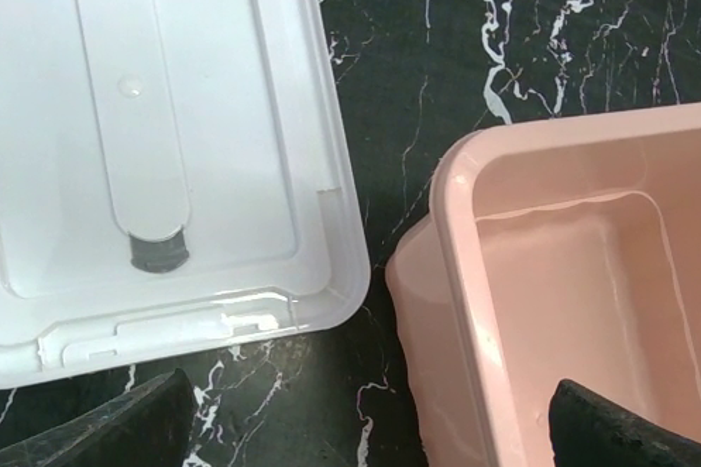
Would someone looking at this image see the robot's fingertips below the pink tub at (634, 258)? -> yes
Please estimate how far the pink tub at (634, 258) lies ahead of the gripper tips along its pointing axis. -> around 0.204 m
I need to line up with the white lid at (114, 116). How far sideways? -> 0.138 m left
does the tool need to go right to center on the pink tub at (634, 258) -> yes
